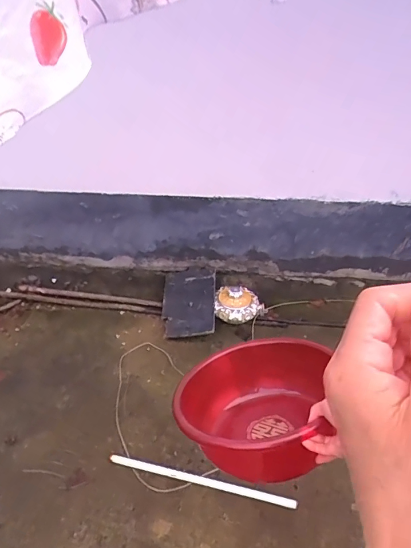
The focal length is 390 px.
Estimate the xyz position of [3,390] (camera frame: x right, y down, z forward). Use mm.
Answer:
(-720, 415, 1382)

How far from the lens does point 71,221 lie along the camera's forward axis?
1.533 m

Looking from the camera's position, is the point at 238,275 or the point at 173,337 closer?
the point at 173,337

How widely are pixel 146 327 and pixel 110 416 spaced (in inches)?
14.07

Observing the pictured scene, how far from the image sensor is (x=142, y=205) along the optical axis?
57.77 inches

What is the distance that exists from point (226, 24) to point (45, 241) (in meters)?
1.256

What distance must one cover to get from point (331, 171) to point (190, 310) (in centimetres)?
74.0

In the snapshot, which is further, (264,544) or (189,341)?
(189,341)

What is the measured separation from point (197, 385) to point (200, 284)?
0.768 metres

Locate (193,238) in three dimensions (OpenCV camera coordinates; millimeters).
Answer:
(-50, -144, 1588)

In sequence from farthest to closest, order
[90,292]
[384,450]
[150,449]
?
1. [90,292]
2. [150,449]
3. [384,450]

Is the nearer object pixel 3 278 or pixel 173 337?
pixel 173 337

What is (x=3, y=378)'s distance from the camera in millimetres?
1407

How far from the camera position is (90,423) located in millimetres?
1376

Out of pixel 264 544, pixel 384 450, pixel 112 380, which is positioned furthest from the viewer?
pixel 112 380

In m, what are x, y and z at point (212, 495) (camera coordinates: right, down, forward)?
(0.020, 0.677, 1.187)

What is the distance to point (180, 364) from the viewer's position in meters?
1.504

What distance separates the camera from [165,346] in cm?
152.2

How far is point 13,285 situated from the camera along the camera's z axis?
175.8cm

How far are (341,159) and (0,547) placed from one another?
1.473 meters

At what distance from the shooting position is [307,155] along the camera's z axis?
3.795 ft

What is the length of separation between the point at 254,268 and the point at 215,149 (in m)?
0.643

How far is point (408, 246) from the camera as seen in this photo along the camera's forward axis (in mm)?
1621
